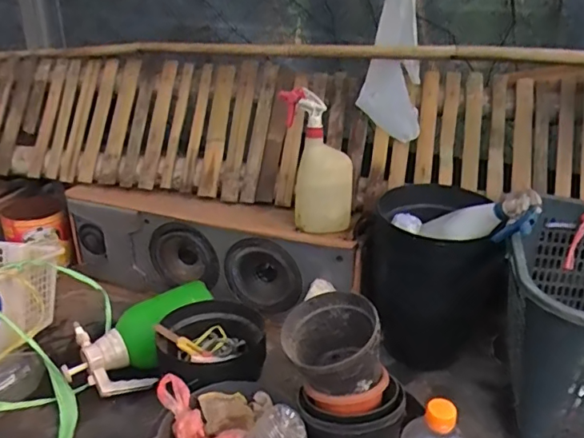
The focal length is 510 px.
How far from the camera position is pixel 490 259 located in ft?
2.881

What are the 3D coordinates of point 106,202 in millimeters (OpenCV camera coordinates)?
(-405, -36, 1113)

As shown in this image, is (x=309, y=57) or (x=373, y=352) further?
(x=309, y=57)

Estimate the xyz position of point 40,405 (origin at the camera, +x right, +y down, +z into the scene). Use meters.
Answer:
(-0.418, 0.311, 0.851)

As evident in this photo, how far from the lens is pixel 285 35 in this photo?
1266 mm

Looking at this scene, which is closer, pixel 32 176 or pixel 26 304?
pixel 26 304

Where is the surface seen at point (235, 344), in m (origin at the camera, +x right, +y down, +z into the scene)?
(-0.096, 0.213, 0.871)

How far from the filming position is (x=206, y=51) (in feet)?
4.092

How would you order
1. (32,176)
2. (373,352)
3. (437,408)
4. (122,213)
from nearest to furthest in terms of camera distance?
(437,408) → (373,352) → (122,213) → (32,176)

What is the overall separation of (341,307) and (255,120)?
59.3 centimetres

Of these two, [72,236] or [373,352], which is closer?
[373,352]

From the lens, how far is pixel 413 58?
1.030 m

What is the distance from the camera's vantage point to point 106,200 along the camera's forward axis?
3.670 feet

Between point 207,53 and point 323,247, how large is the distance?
1.956 feet

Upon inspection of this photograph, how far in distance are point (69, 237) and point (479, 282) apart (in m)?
0.894

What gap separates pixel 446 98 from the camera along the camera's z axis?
1.107 meters

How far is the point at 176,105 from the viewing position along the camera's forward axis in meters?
1.241

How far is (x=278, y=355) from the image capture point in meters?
1.009

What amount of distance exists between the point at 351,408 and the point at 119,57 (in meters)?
1.022

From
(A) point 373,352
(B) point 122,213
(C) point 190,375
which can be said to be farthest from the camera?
(B) point 122,213

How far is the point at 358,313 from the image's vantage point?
2.359ft

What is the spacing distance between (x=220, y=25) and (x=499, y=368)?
1.092 m

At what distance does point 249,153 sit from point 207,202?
0.474 ft
